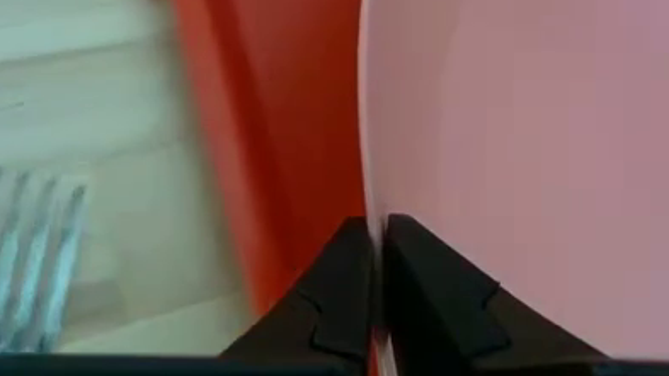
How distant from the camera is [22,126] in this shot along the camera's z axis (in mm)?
151

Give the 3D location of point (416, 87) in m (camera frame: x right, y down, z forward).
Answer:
(0.018, -0.023, 0.125)

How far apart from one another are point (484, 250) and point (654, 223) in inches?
2.77

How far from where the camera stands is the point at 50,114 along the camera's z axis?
0.506 feet

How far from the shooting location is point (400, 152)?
0.405 feet

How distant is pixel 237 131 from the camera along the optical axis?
0.511ft

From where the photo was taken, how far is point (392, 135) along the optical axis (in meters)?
0.121

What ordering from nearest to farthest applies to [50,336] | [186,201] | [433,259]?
[433,259], [50,336], [186,201]

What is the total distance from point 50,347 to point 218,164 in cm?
6.5

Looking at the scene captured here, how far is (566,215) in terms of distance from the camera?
0.521 feet

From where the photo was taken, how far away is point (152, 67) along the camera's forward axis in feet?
0.551

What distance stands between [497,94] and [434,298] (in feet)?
0.282

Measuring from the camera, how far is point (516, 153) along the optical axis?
14.8 centimetres

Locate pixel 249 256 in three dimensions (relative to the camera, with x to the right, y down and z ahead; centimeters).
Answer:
(-2.4, 1.8, 15.1)

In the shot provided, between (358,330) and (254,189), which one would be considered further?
(254,189)

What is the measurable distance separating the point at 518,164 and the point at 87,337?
12.4cm

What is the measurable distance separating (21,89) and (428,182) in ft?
0.387

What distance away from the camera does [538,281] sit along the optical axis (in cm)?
15.4

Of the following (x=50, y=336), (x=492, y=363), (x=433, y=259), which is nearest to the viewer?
(x=492, y=363)

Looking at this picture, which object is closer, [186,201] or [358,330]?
[358,330]

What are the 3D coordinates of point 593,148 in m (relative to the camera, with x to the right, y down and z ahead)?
(0.074, -0.012, 0.163)

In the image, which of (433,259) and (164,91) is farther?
(164,91)

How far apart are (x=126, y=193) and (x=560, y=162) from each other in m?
0.124
